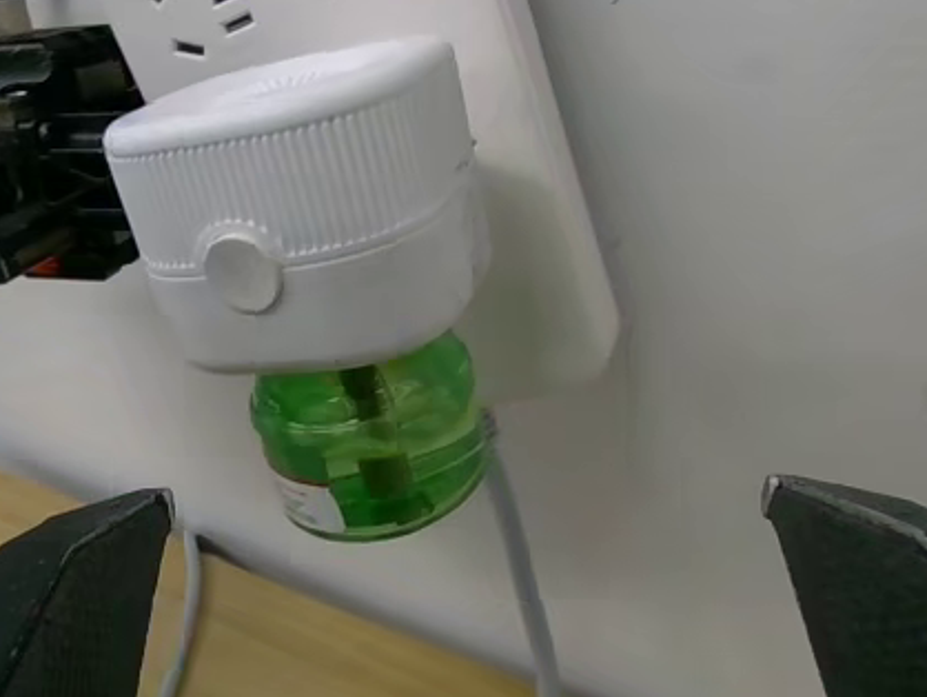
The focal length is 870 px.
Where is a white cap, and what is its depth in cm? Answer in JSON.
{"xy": [300, 200], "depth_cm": 11.6}
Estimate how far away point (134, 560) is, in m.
0.090
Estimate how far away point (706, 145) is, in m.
0.194
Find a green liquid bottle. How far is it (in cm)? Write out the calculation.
Pixel: (420, 467)
Edges: (274, 470), (481, 422)
Apparent size = √((481 - 274)² + (470 - 422)²) = 212 px
Real size ≈ 4.0 cm
Distance from the camera = focal length · real size / apparent size = 870 · 4.0 / 212 = 16.4 cm
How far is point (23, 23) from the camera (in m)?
0.237
